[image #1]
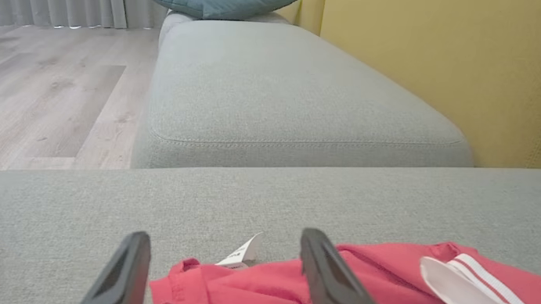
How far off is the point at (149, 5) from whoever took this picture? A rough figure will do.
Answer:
I'd say 136 inches.
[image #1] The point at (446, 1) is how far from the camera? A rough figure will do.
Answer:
I'd say 34 inches.
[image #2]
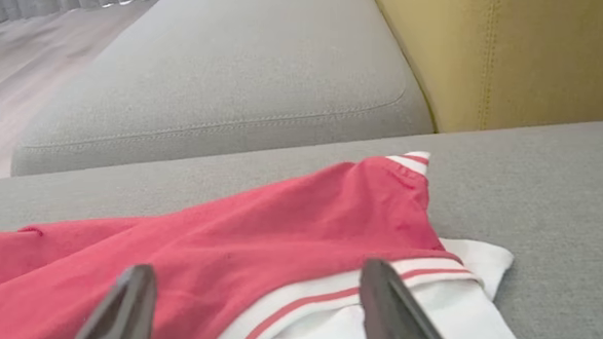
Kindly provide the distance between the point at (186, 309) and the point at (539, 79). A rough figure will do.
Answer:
Roughly 18 inches in a straight line.
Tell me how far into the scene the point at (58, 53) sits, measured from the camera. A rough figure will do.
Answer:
It's about 102 inches away.
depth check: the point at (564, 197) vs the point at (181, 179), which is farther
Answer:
the point at (181, 179)
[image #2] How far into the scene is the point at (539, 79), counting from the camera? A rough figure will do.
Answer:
It's roughly 21 inches from the lens.
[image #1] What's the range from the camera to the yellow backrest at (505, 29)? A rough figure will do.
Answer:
About 27 inches.
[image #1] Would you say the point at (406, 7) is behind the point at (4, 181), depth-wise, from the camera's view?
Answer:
yes
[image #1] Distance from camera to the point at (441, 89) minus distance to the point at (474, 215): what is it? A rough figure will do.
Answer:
Close to 19 inches.
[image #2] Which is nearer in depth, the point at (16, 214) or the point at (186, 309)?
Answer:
The point at (186, 309) is the nearer one.
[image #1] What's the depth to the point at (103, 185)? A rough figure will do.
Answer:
The depth is 14 inches.
